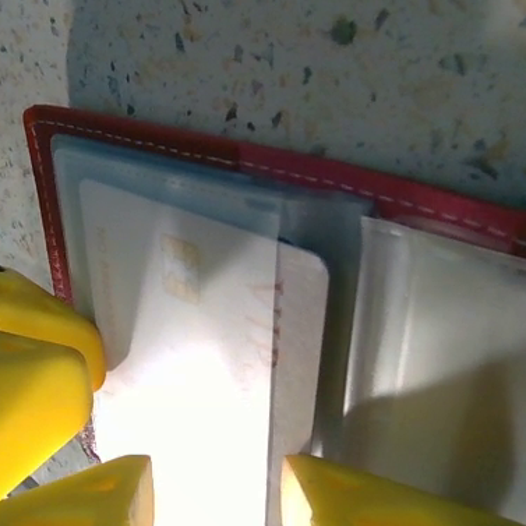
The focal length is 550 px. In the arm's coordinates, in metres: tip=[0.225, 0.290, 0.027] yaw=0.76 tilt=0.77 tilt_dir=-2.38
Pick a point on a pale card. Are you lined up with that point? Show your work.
Pale card: at (194, 345)
Going straight down, the gripper lands at: (253, 453)
Error right in the picture ~ -0.015 m
Error up in the picture ~ 0.017 m
Picture right, in the arm's axes = (cos(yaw), sin(yaw)) = (cos(0.76), sin(0.76)) = (0.725, 0.689)
Picture up, in the arm's axes = (-sin(yaw), cos(yaw)) = (-0.689, 0.725)
Move = error right * picture right + error up * picture up = -0.015 * (0.725, 0.689) + 0.017 * (-0.689, 0.725) = (-0.023, 0.002) m
Goal = tip + move = (0.225, 0.290) + (-0.023, 0.002) = (0.202, 0.292) m
Distance to move = sqrt((-0.023)**2 + 0.002**2) = 0.023 m
Lined up (within 0.02 m)? 0.023 >= 0.02, so no
